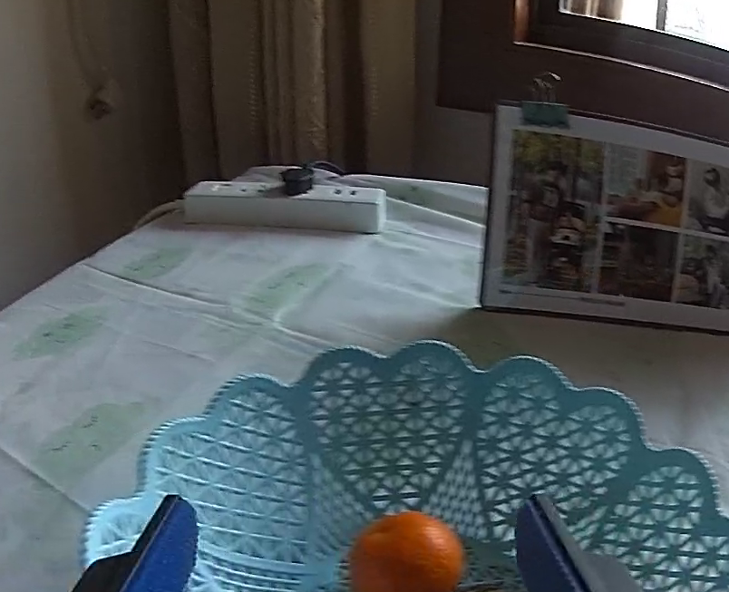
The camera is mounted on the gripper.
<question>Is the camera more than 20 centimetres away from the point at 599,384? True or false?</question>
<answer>True</answer>
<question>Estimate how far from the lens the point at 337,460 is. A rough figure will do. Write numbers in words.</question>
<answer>Twenty-two centimetres</answer>
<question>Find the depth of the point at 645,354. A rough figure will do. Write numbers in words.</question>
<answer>Thirty-four centimetres</answer>
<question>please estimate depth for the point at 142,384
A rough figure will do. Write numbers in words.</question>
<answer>Thirty centimetres</answer>
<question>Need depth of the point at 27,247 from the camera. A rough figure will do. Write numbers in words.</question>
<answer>Sixty-six centimetres</answer>
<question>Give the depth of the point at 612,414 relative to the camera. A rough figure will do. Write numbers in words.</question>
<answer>Twenty-one centimetres</answer>
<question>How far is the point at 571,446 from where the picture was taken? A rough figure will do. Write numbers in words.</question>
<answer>Twenty-one centimetres</answer>
